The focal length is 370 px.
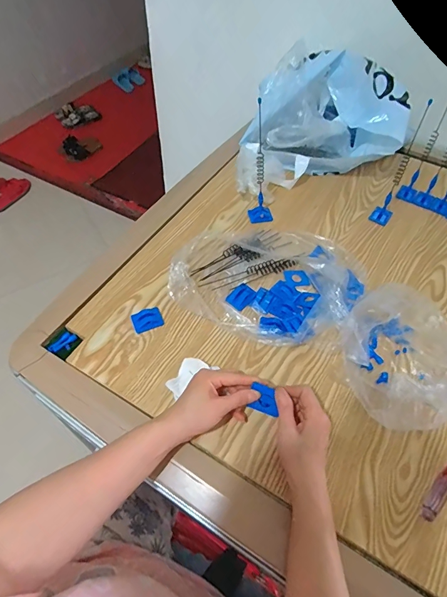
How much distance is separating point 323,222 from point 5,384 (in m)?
1.232

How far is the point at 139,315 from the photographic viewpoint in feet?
1.866

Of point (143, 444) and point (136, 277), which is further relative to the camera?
point (136, 277)

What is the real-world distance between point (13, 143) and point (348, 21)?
201.2 centimetres

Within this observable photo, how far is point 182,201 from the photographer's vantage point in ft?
2.462

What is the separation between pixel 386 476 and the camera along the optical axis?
1.493ft

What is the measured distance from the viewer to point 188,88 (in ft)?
4.110

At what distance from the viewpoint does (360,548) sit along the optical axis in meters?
0.408

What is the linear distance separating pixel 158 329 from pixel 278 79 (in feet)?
1.900

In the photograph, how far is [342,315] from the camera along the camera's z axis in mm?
504

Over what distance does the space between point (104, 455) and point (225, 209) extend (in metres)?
0.504

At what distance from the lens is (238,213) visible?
730 millimetres

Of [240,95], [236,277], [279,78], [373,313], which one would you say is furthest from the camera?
[240,95]

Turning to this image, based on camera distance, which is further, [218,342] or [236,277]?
[236,277]

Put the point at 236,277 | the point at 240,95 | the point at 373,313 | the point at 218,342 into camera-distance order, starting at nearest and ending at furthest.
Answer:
the point at 373,313
the point at 218,342
the point at 236,277
the point at 240,95

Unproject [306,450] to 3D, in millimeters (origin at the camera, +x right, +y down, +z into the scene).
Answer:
(94, 173, 419)

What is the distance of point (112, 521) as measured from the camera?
540mm

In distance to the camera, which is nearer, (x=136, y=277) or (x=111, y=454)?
(x=111, y=454)

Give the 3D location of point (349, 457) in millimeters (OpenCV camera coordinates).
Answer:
(160, 202, 468)

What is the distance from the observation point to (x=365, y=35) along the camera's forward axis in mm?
1136

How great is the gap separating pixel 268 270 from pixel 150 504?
428mm

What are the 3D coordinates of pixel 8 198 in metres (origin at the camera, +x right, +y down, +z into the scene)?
(-1.129, -0.524, 1.933)

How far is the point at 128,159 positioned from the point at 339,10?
1419 mm
